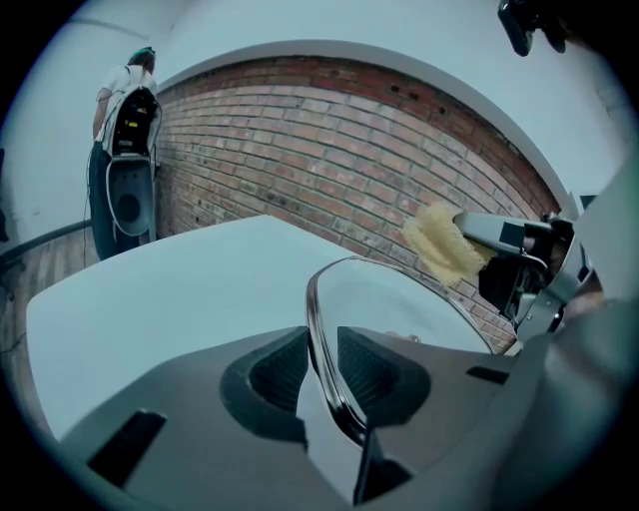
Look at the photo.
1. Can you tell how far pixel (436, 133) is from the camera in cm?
37.0 cm
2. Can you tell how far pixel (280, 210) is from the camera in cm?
60.8 cm
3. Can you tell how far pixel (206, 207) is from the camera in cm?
71.0 cm
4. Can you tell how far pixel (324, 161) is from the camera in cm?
50.6 cm
